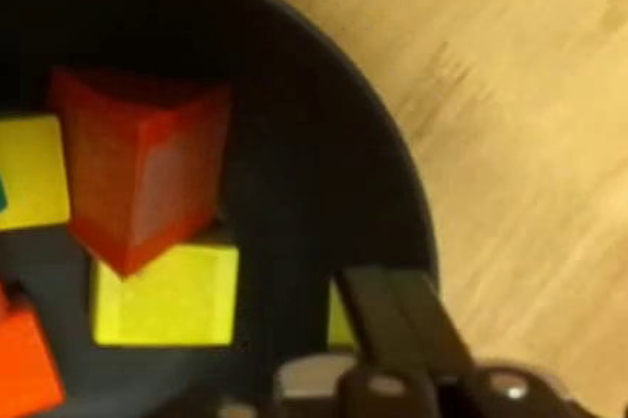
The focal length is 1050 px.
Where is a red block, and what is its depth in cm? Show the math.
Pixel: (142, 124)
Edges: (120, 273), (142, 76)
Size in the image = sqrt((142 - 120)^2 + (273 - 76)^2) = 198 px
Actual size ≈ 4.9 cm
Distance from the camera = focal length * actual size / size in the image = 1050 * 4.9 / 198 = 26.0 cm
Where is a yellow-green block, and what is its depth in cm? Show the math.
Pixel: (163, 308)
Edges: (92, 292), (234, 292)
Size in the image = 234 - 92 = 142 px
Actual size ≈ 3.7 cm
Distance from the camera = focal length * actual size / size in the image = 1050 * 3.7 / 142 = 27.4 cm
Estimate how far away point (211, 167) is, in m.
0.273
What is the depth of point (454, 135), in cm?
29.8
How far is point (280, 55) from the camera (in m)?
0.241
